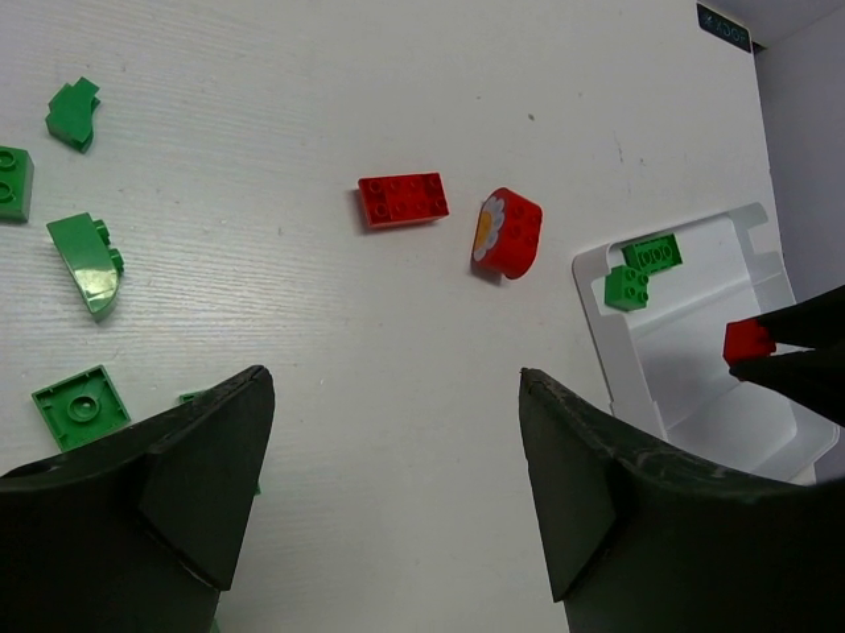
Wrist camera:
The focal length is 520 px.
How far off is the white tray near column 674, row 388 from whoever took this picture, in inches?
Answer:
It's about 19.0 in away.
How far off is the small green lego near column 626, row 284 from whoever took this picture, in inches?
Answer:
It's about 17.4 in away.
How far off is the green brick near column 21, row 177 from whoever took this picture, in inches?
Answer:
It's about 9.9 in away.
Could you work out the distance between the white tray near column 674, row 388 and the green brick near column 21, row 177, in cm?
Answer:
Around 51.1 cm.
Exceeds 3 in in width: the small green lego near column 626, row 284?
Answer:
No.
